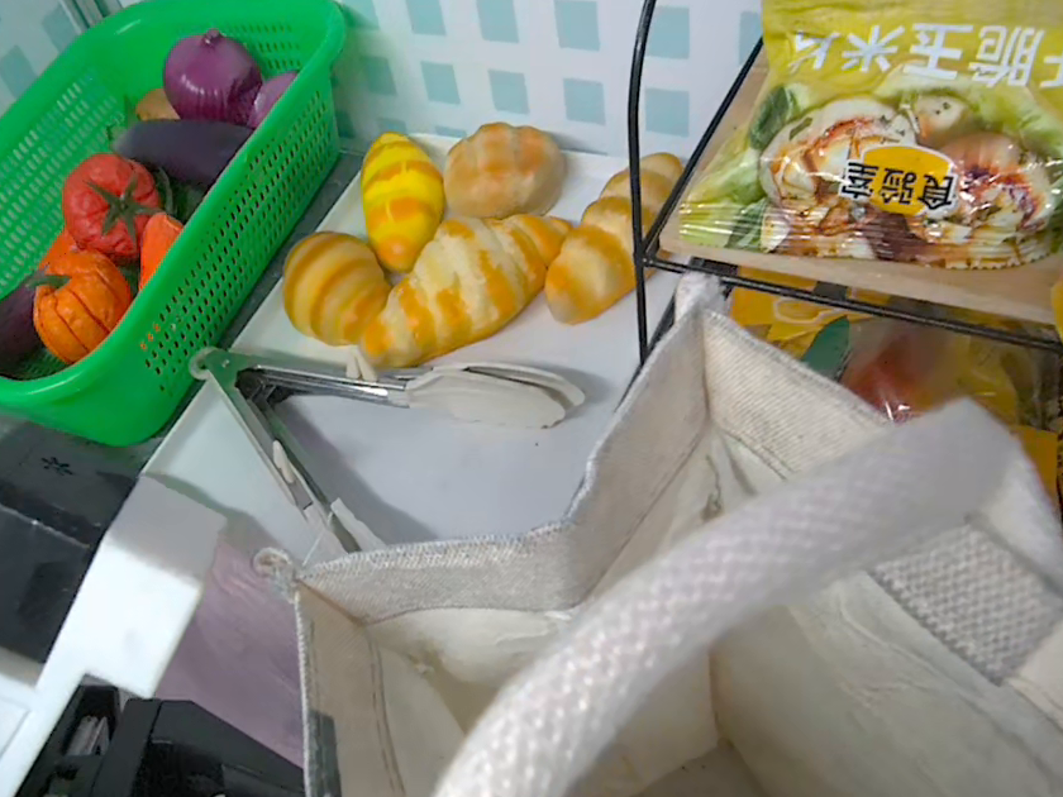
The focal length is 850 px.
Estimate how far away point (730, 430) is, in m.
0.214
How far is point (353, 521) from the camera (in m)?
0.460
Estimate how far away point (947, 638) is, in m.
0.188
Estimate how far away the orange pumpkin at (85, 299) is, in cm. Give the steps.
Physical span ≈ 7.1 cm
Edge pixels: (38, 336), (121, 272)
Apparent span = √((121 − 38)² + (336 − 272)²) = 105 px
Depth = focal length × physical span ÷ apparent span = 850 × 7.1 ÷ 105 = 57.5 cm
